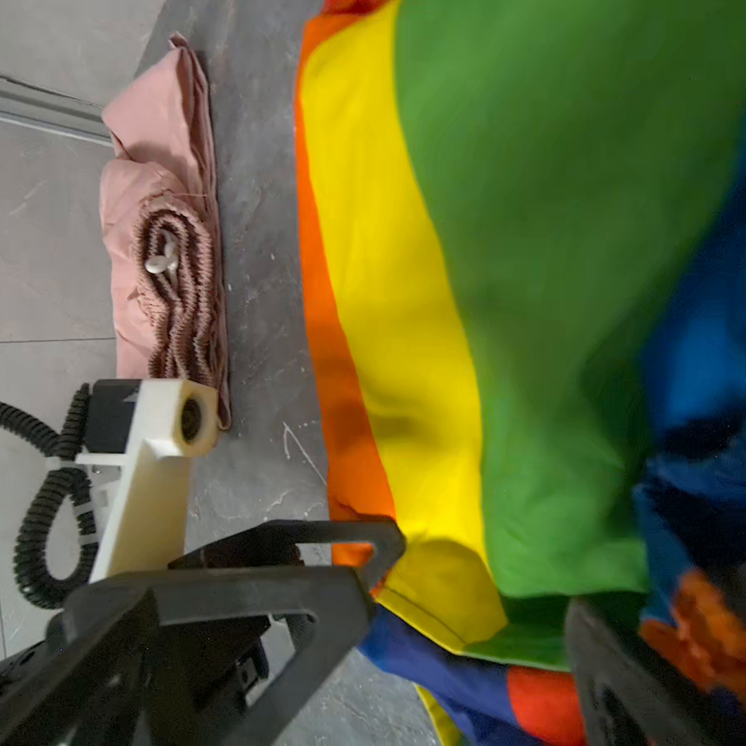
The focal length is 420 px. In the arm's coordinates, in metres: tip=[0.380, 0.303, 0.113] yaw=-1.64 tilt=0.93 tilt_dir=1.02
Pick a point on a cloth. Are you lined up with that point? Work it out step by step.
Cloth: at (161, 224)
Spot straight below the gripper: (555, 499)
Offset right in the image: about -0.290 m
Offset up in the image: about 0.140 m
Image right, in the arm's axes = (cos(yaw), sin(yaw)) = (cos(-1.64), sin(-1.64)) = (-0.069, -0.998)
Image up, in the arm's axes = (-sin(yaw), cos(yaw)) = (0.998, -0.069)
Move = offset right * image right + offset up * image up = -0.290 * (-0.069, -0.998) + 0.140 * (0.998, -0.069) = (0.160, 0.280) m
Target = tip + move = (0.380, 0.303) + (0.160, 0.280) = (0.540, 0.583) m
Length of the move = sqrt(0.160^2 + 0.280^2) = 0.322 m
Lined up (within 0.02 m)? 0.322 >= 0.02, so no
